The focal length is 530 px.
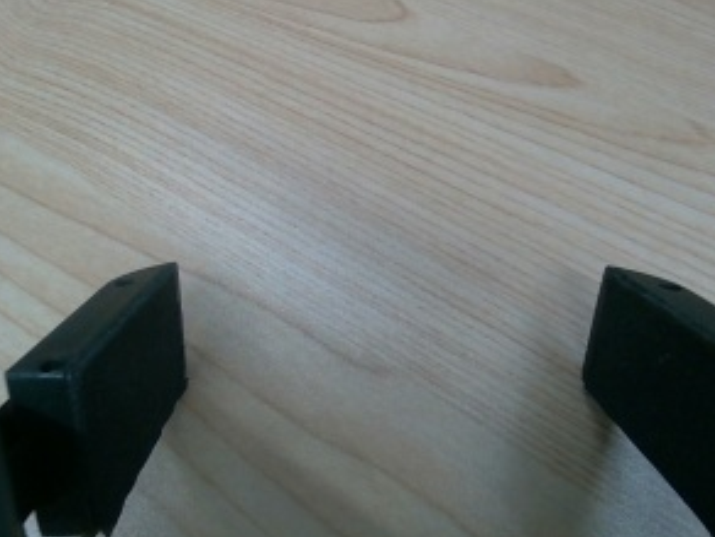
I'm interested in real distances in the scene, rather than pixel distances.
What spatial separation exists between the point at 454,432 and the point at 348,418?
0.063 feet

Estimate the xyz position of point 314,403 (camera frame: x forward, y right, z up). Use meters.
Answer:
(0.098, -0.008, -0.025)

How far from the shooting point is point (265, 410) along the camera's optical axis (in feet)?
0.32

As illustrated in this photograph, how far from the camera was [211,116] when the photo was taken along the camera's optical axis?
13.2cm

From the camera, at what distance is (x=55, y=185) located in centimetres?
12.0

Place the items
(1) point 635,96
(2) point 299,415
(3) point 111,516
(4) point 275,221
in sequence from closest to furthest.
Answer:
(3) point 111,516
(2) point 299,415
(4) point 275,221
(1) point 635,96

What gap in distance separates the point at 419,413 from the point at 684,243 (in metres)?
0.07

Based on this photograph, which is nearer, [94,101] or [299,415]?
[299,415]

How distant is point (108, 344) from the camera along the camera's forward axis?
62 mm

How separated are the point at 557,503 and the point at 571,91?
0.329ft

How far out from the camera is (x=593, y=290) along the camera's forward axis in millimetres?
112

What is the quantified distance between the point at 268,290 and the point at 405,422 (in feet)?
0.12

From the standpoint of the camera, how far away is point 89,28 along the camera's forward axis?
0.15m

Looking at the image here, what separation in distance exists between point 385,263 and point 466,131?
4.3cm

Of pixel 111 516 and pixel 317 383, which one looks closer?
pixel 111 516

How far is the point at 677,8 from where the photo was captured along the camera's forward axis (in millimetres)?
157

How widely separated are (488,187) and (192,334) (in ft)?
0.24

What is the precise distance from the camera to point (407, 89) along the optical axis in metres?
0.14

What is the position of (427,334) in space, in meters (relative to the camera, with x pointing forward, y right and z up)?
(0.106, 0.014, -0.013)

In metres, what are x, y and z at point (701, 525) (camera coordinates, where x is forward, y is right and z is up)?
(0.091, 0.058, -0.043)

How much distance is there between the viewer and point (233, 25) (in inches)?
5.84

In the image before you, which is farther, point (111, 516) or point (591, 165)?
point (591, 165)

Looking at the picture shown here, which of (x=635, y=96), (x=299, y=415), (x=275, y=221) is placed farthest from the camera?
(x=635, y=96)
